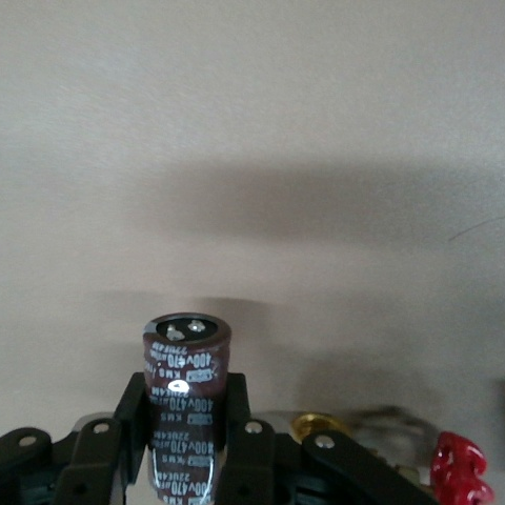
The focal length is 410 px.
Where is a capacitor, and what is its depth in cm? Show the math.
Pixel: (186, 344)
Edges: (150, 408), (223, 408)
Span in the image = 223 - 150 = 73 px
Real span ~ 2.4 cm
Distance = focal length * real span / span in the image = 410 * 2.4 / 73 = 13.5 cm
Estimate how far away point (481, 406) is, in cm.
17.6
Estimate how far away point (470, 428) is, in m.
0.178
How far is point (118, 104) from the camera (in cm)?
16.8
